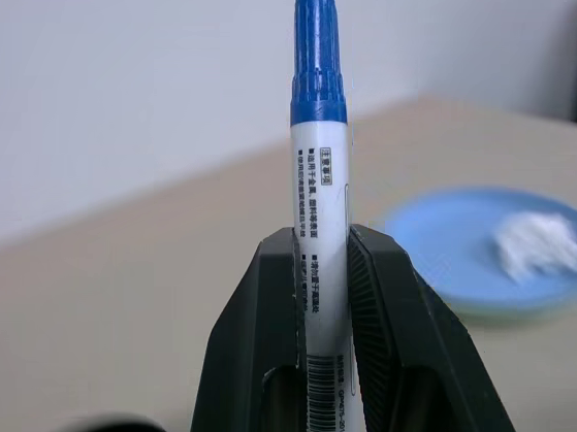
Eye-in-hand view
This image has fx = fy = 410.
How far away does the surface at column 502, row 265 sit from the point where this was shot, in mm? 351 millimetres
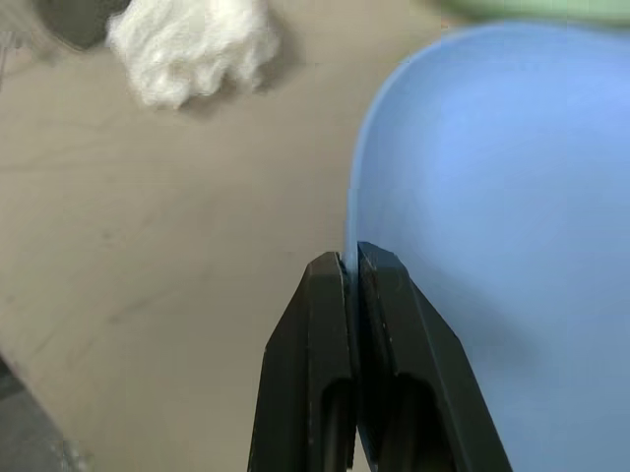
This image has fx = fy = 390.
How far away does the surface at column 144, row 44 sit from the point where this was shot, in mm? 163 millimetres
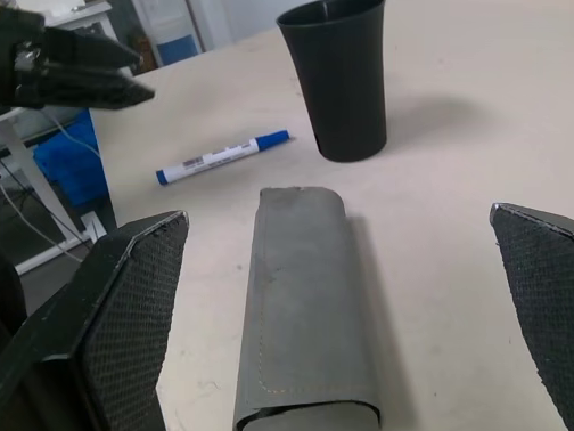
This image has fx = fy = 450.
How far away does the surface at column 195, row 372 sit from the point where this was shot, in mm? 245 millimetres
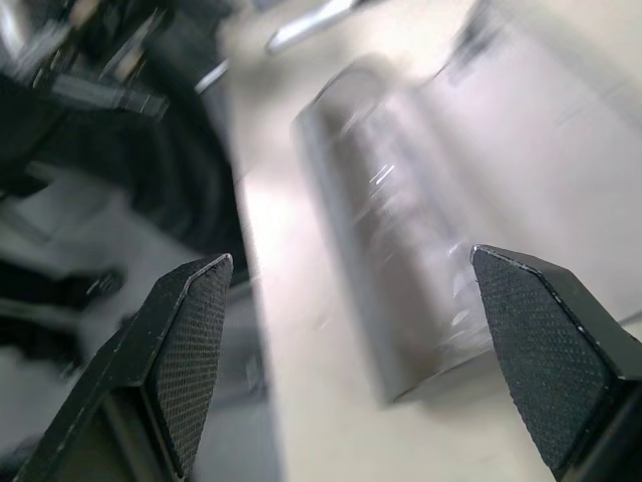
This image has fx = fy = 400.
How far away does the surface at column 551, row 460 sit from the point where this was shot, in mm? 69 millimetres
